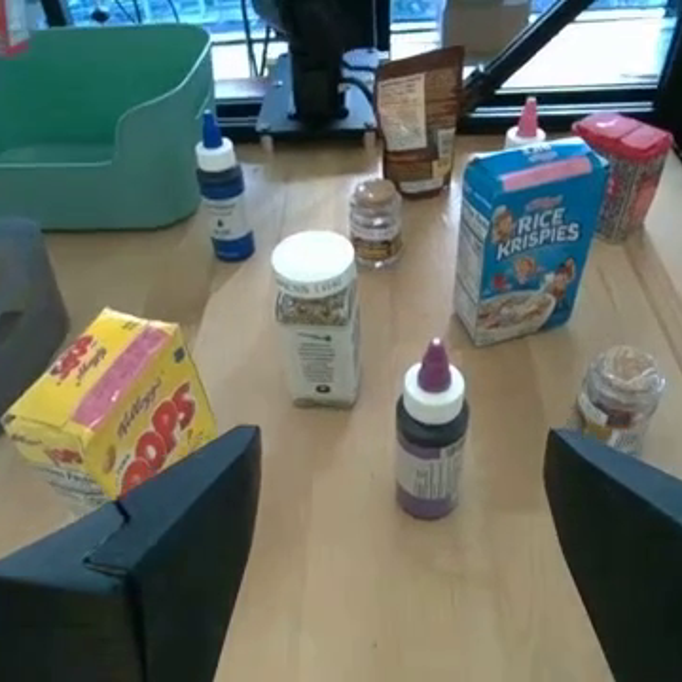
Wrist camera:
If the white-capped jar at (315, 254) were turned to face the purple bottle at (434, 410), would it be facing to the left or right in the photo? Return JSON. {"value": "right"}
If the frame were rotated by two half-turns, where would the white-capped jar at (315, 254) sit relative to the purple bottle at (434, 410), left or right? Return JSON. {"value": "left"}
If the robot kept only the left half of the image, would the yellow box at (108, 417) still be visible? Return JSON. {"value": "yes"}
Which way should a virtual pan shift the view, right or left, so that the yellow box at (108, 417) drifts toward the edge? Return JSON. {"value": "right"}
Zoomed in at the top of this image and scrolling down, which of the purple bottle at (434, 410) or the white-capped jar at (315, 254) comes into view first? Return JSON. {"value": "the white-capped jar"}
